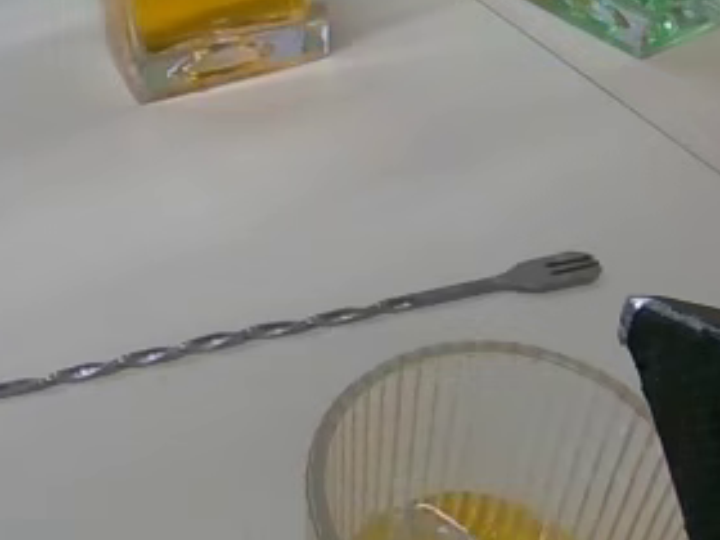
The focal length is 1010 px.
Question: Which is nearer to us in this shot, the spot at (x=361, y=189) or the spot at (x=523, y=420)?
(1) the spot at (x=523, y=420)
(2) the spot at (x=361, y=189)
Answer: 1

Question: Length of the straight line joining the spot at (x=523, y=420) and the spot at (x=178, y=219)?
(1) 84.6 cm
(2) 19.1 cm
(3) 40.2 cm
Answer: 2

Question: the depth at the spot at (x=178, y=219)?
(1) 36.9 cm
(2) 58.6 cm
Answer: 1

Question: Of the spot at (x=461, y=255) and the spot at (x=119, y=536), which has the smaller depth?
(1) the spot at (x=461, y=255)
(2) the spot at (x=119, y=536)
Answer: 2

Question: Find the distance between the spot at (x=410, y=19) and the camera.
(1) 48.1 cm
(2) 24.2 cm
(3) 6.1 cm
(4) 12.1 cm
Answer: 1

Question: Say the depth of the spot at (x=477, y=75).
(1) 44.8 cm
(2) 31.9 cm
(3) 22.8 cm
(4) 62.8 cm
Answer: 1

